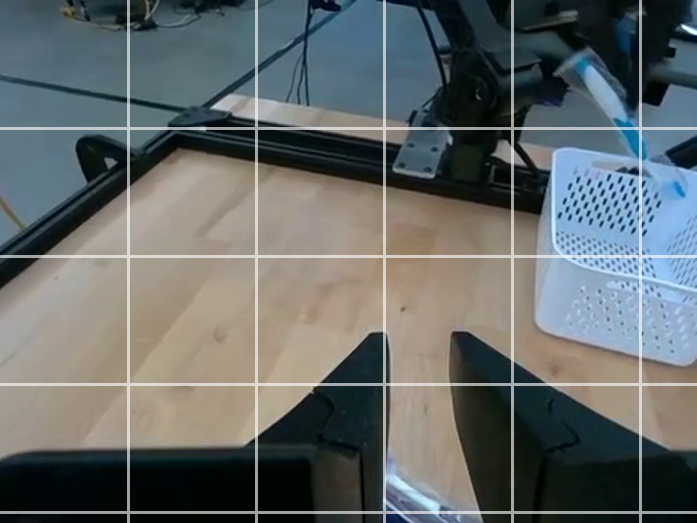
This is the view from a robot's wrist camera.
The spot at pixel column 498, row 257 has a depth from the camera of 458 millimetres.
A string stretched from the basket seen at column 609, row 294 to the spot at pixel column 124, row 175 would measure 493 millimetres.
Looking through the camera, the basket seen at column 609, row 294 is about 329 millimetres away.
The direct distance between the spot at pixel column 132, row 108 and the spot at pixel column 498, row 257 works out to 2775 millimetres.
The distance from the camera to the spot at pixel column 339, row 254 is 456 millimetres.
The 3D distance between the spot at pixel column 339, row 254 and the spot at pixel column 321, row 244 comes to 23 millimetres.
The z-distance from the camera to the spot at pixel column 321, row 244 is 467 millimetres.
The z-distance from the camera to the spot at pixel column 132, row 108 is 2716 millimetres.
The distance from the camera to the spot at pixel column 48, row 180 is 2129 millimetres.
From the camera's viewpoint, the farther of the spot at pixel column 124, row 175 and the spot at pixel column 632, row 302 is the spot at pixel column 124, row 175.
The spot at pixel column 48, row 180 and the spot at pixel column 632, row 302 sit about 2391 millimetres from each other.
